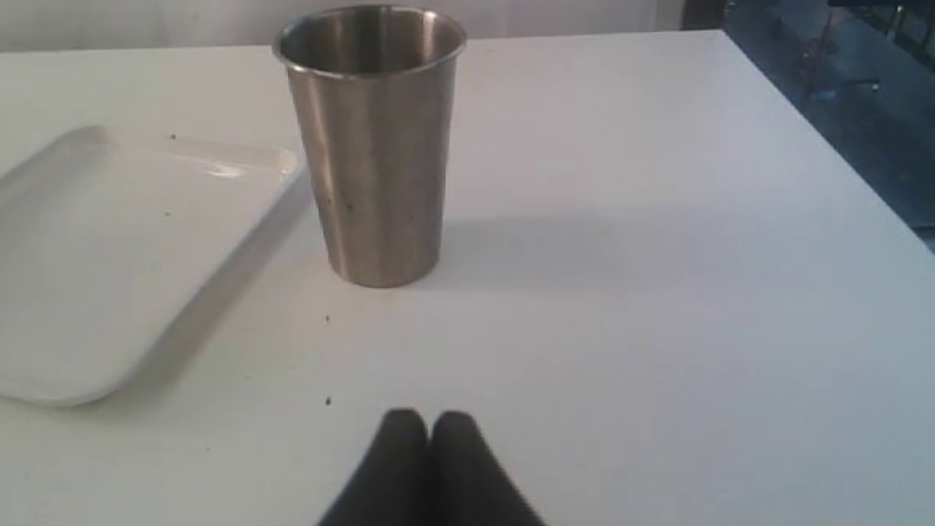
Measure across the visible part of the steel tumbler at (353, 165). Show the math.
Real span ≈ 13.6 cm
Edge pixels: (340, 275), (374, 5)
Span in pixels = √((374 − 340)² + (275 − 5)²) = 272 px
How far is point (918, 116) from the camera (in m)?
2.158
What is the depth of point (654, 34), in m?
0.726
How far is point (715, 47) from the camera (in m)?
0.694
